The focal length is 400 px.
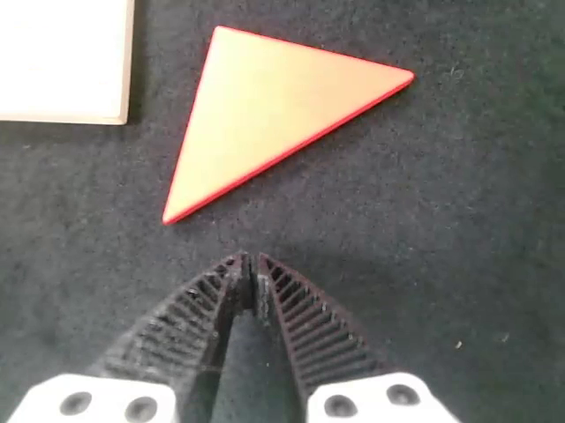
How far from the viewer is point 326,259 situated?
13.5cm

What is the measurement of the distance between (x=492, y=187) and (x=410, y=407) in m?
0.09

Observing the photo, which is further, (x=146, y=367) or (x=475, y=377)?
(x=475, y=377)

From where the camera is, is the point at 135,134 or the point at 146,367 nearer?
the point at 146,367

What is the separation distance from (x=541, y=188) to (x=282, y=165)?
0.287 feet

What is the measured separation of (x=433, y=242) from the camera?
13.5 centimetres

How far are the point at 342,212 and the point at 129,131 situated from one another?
79 mm

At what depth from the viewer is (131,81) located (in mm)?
141

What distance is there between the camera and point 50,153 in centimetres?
13.9

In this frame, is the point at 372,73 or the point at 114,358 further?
the point at 372,73

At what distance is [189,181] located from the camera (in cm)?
13.5

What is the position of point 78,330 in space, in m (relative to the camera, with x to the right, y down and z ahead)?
(-0.067, 0.042, 0.135)

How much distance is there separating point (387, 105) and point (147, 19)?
0.293 feet

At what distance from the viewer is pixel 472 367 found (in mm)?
132

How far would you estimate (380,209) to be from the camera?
13.6 cm

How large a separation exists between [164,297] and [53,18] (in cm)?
10.4

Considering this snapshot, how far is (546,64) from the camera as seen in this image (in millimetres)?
138

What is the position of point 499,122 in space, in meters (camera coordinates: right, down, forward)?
(0.075, -0.028, 0.137)

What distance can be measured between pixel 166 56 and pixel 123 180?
4.6 cm

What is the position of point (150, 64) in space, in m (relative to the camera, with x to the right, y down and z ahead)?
(-0.045, -0.049, 0.141)

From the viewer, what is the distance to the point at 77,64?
13.9 centimetres
